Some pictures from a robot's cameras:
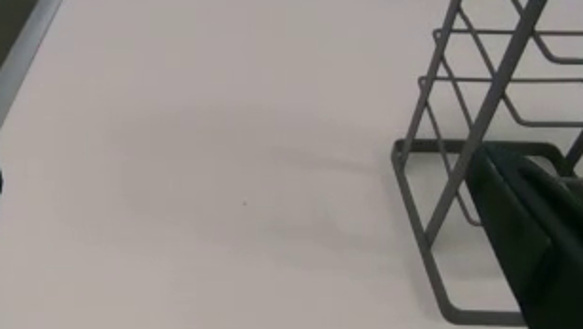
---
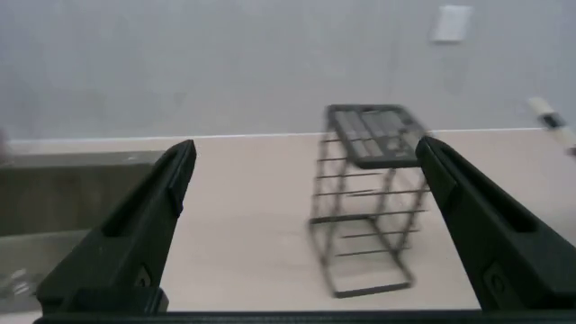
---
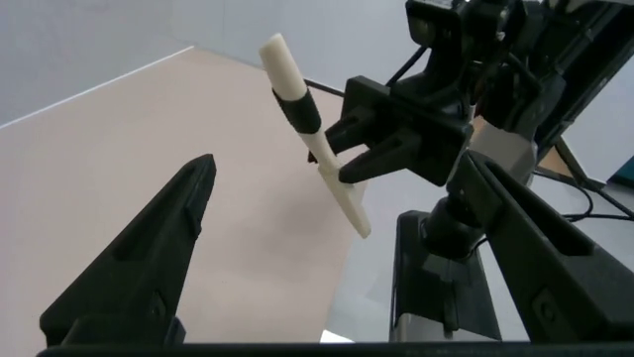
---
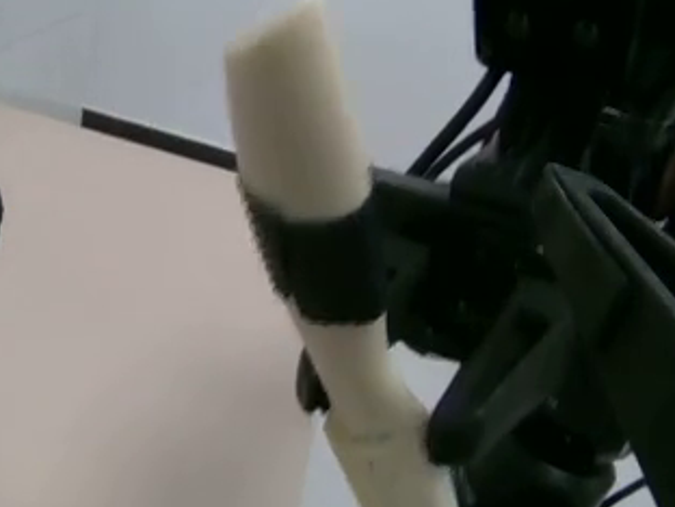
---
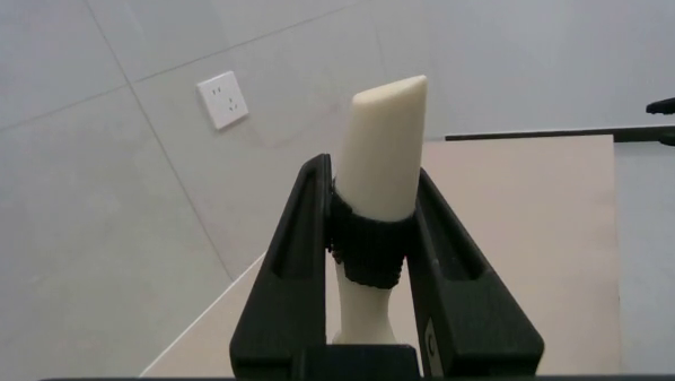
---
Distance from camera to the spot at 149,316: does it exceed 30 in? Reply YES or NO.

NO.

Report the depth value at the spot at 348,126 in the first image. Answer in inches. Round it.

18 in.

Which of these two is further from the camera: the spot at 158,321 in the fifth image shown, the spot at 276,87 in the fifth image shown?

The spot at 276,87 in the fifth image shown.

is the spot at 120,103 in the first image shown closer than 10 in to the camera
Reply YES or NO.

NO.

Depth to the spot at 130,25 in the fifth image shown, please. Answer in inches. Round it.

22 in.

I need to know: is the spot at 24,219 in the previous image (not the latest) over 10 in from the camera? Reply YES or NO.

YES.

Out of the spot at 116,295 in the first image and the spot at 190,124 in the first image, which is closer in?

The spot at 116,295 in the first image.

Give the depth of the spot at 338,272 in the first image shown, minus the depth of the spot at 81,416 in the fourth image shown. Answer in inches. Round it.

-6 in.

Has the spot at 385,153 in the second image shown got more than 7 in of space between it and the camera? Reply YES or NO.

YES.

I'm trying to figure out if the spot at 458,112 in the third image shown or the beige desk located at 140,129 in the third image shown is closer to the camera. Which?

The spot at 458,112 in the third image shown.

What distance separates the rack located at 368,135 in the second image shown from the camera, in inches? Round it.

13 in.

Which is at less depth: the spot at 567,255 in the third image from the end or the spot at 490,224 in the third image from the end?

The spot at 567,255 in the third image from the end.

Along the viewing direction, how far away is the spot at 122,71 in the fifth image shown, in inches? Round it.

22 in.

